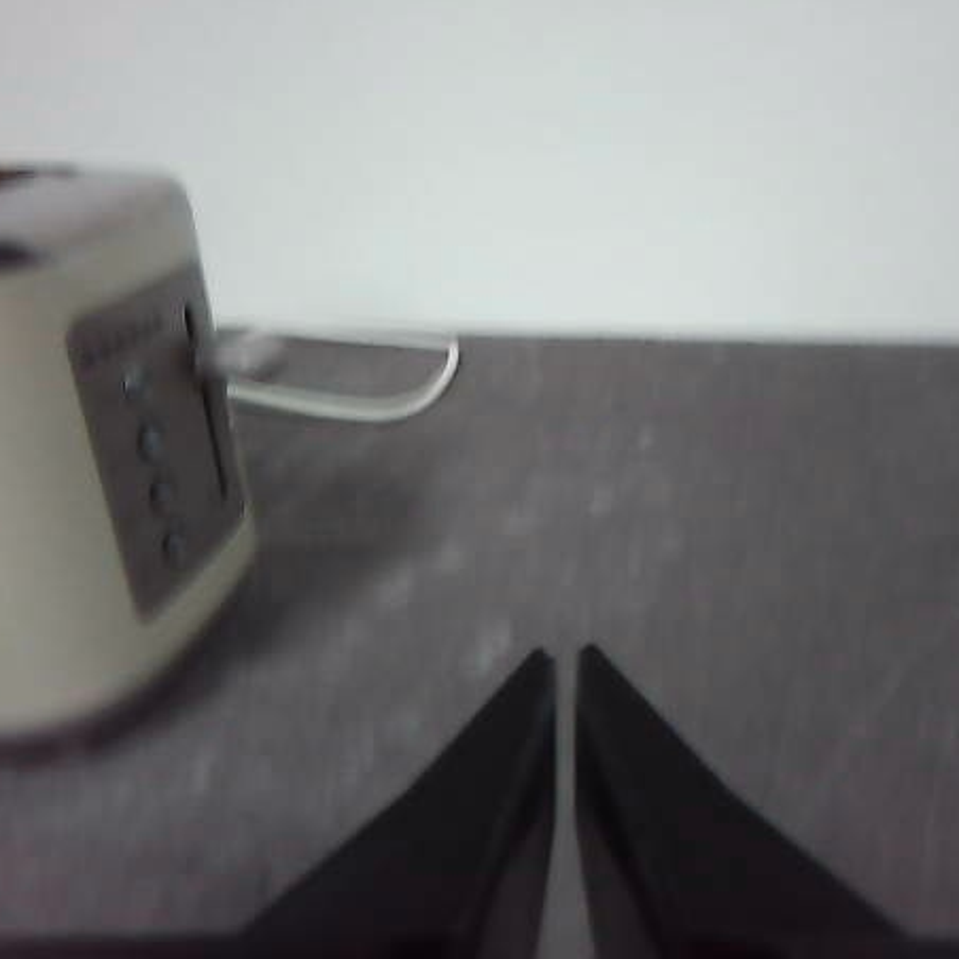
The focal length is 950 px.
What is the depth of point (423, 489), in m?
0.51
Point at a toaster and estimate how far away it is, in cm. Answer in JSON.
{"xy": [60, 518], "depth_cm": 29.2}
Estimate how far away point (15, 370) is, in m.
0.27
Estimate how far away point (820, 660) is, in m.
0.37
